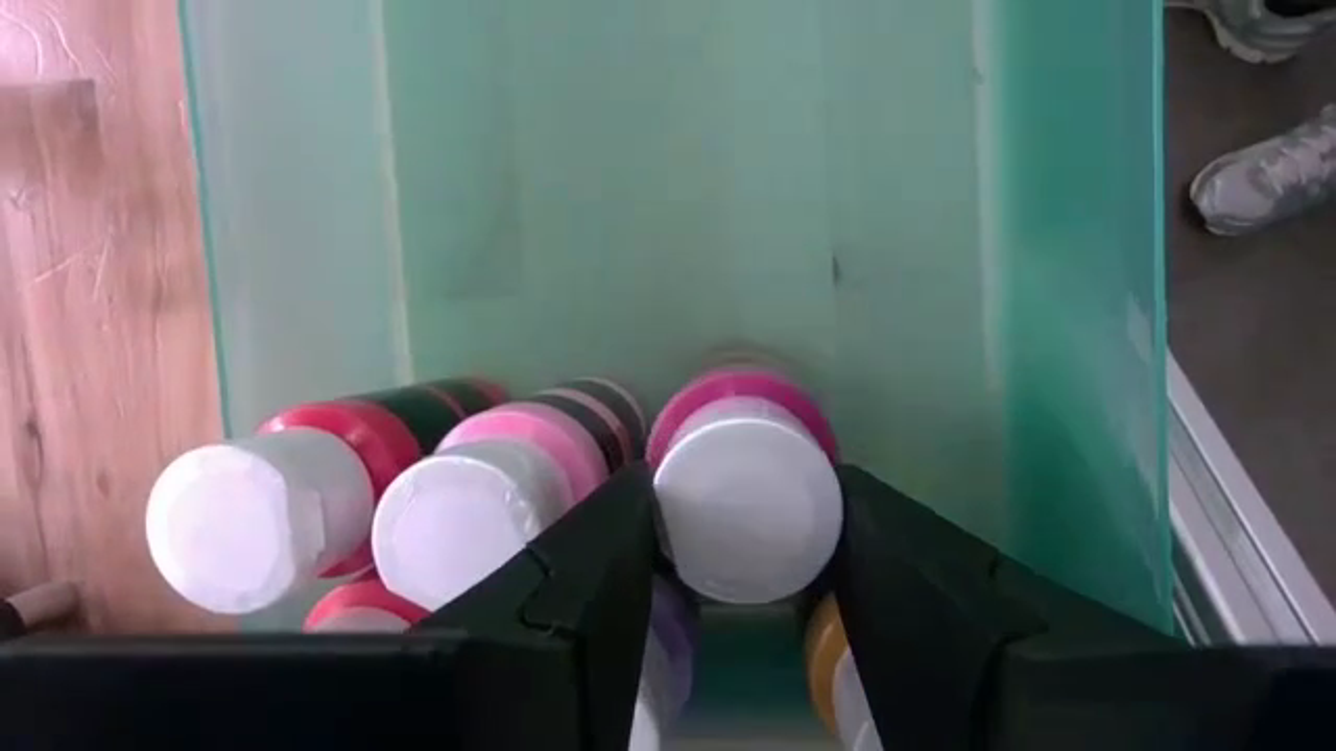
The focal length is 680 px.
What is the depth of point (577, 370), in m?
0.20
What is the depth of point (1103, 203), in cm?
14.5
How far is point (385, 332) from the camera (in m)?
0.20
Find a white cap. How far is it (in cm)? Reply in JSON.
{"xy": [261, 499], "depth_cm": 10.8}
